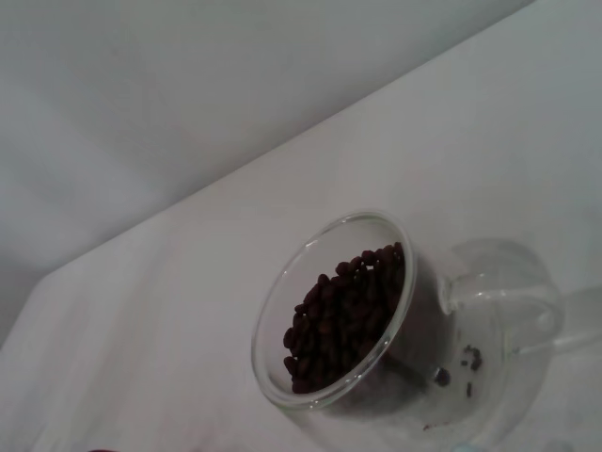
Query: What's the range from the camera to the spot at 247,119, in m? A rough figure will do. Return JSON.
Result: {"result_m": 0.52}
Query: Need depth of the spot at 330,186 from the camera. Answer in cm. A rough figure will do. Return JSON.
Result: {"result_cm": 41}
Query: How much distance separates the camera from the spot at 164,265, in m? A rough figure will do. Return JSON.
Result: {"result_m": 0.55}
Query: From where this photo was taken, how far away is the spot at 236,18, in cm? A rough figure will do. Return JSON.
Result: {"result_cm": 44}
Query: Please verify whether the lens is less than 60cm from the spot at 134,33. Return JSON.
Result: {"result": true}
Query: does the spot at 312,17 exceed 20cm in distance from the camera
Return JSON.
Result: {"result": true}
